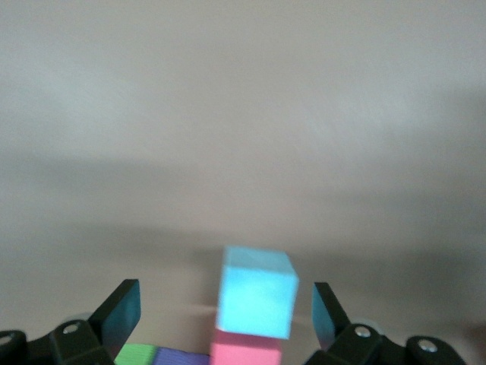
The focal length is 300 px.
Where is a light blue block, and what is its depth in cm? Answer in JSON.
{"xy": [259, 285], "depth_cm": 25.1}
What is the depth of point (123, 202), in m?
0.298
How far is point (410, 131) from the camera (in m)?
0.295
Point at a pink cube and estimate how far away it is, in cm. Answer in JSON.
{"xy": [231, 349], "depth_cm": 25.3}
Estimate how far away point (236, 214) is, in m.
0.302
